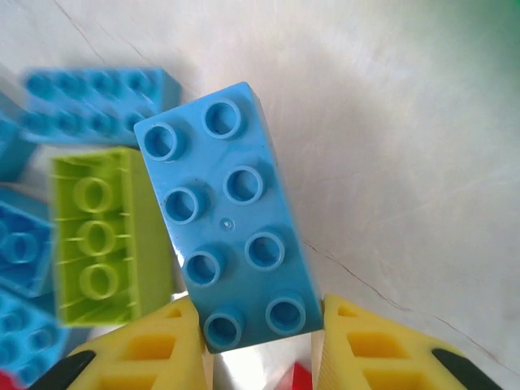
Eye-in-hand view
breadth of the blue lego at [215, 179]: 0.03 m.
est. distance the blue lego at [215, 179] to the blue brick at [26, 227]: 0.11 m.
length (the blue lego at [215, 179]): 0.06 m.
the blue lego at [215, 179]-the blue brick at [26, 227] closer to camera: The blue lego.
